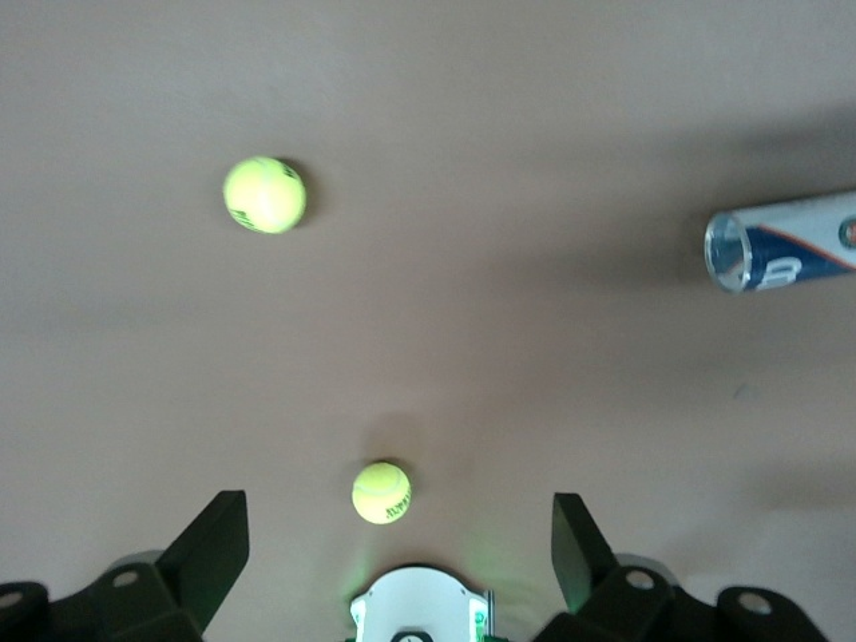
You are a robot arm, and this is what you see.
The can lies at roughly 44.9 cm from the camera.
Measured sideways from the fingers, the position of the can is 31.7 cm right.
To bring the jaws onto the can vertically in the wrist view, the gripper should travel 10.9 cm up.
